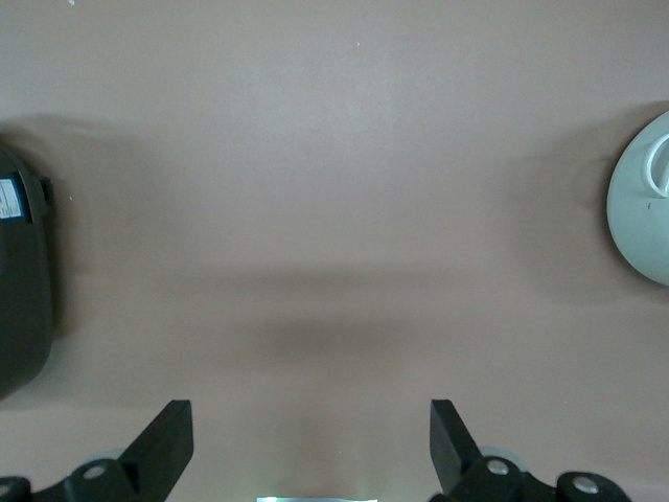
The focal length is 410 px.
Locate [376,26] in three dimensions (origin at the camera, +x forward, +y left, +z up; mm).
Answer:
(511, -50, 291)

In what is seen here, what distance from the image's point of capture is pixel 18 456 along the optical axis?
0.624m

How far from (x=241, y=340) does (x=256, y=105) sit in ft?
1.074

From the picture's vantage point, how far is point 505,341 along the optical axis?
58.9 cm

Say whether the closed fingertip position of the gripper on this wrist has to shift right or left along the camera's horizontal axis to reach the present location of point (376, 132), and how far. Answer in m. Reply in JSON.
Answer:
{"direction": "right", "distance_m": 0.062}

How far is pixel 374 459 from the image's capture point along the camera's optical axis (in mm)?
624

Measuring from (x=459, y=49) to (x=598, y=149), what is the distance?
23.0 cm

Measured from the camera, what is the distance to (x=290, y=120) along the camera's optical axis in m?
0.532

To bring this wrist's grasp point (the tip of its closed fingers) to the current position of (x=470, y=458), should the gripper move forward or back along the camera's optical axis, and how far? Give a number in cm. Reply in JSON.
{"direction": "back", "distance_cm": 5.0}

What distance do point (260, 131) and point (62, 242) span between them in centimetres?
32.0

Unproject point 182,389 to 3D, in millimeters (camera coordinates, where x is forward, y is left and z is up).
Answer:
(602, 232, -200)

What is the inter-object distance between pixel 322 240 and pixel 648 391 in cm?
54.0

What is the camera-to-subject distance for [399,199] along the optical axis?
0.551m

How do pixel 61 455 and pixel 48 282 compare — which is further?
pixel 61 455

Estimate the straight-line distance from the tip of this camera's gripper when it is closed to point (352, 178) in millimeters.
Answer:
418

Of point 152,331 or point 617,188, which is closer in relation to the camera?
point 617,188

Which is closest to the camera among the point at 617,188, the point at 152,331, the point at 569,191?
the point at 617,188

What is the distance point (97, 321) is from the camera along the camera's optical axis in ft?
1.913

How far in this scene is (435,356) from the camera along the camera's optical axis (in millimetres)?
593

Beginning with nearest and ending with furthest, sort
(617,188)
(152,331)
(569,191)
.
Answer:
(617,188)
(569,191)
(152,331)

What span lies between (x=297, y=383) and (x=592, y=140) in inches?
20.91

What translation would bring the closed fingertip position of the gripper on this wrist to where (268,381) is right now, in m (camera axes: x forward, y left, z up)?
(0.436, 0.093, -0.124)

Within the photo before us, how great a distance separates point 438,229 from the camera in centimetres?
55.9

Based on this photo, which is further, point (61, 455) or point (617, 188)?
point (61, 455)

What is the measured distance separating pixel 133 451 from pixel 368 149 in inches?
18.82

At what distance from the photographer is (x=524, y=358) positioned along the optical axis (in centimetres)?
59.4

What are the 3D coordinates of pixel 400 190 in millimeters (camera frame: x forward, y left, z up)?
(549, -85, 88)
